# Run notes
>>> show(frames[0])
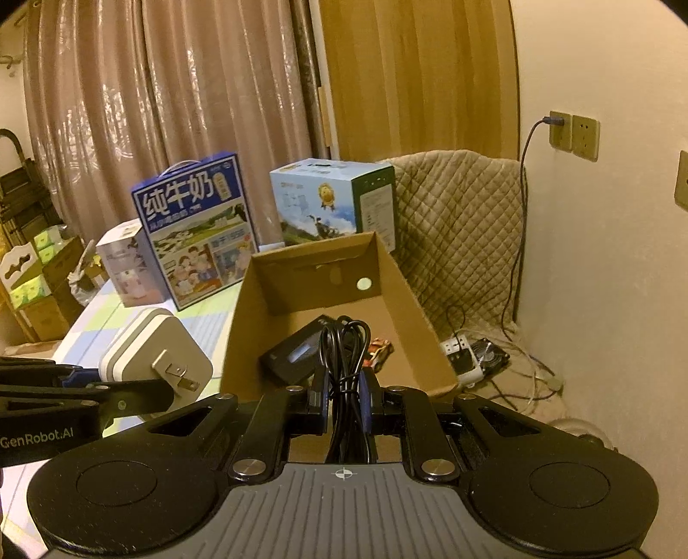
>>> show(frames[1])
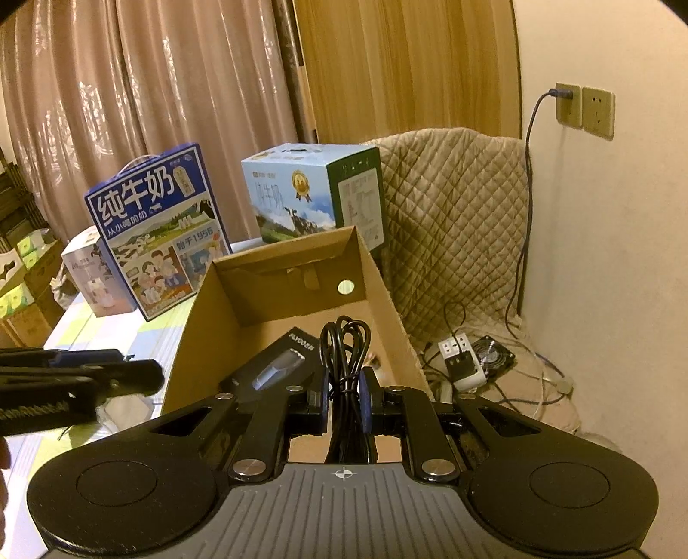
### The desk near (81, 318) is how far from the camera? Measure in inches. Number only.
24.5

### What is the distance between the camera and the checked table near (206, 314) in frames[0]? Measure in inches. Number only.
24.8

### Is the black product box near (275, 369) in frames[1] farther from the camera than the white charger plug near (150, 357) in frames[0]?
yes

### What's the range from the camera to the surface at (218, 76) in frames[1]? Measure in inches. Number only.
45.5

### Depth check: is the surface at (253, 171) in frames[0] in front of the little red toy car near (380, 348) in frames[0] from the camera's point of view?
no

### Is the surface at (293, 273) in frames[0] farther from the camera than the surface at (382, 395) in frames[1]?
yes

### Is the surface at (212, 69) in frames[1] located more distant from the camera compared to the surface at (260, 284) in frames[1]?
yes

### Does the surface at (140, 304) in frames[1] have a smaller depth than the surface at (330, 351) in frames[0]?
no

